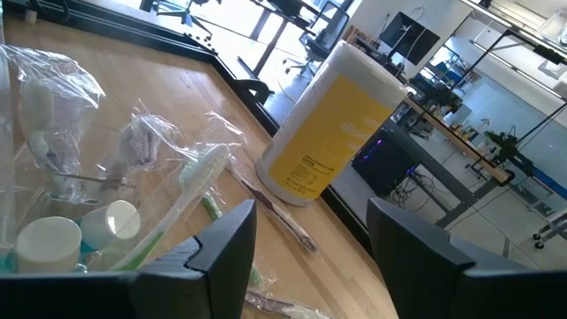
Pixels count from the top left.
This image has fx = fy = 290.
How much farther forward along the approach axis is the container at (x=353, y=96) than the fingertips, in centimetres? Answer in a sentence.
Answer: The remaining forward travel before the fingers are even with the container at (x=353, y=96) is 24.3 cm.
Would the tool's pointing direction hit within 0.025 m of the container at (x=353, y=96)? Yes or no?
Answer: No.
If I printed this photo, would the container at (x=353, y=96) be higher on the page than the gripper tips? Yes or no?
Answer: Yes.
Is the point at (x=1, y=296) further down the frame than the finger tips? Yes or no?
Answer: Yes.
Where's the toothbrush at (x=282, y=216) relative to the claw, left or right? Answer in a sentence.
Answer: To reach the toothbrush at (x=282, y=216), the hand has to go left.
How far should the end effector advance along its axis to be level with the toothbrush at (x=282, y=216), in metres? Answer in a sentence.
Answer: Depth-wise, along the approach, the toothbrush at (x=282, y=216) lies in front of the fingers by 0.226 m.
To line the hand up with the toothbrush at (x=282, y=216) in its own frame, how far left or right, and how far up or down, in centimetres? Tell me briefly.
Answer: The gripper should go 2.0 cm left and 14.4 cm down.
